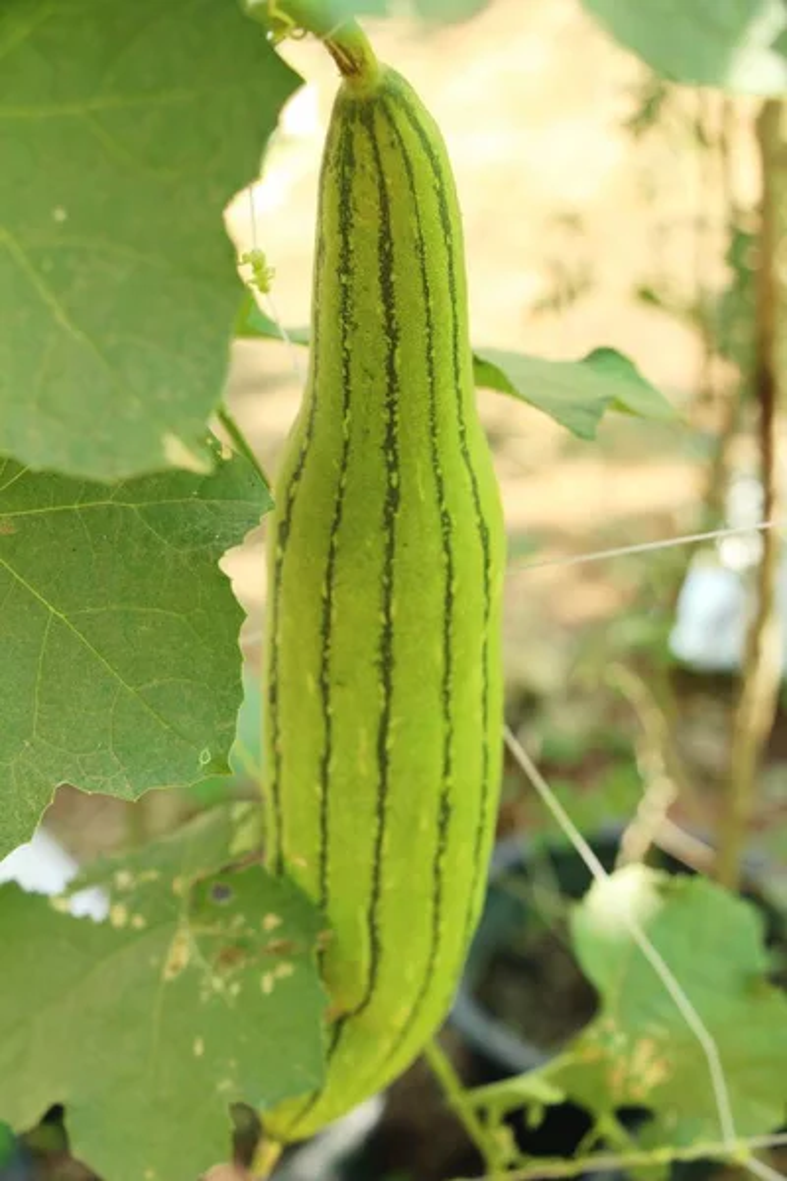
Planning a pinch grasp: is the green ridged gourd at pixel x=382, y=601 narrower than the 0.05 metres finger gap? Yes or no?
Answer:
No.
So how far away from us is the large green leaf at pixel x=530, y=378 in this picture, in m?
Answer:
0.599 metres.
What depth would a depth sensor at the camera report for the green ridged gourd at pixel x=382, y=601, in m?
Answer:
0.559 metres.
In the real world, how long is the green ridged gourd at pixel x=382, y=601, in m?
Answer:
0.281 metres.
How far apart, point to point, are the large green leaf at pixel x=530, y=378 and the green ridged gourd at pixel x=382, y=601, in m?
Answer:
0.087 metres.
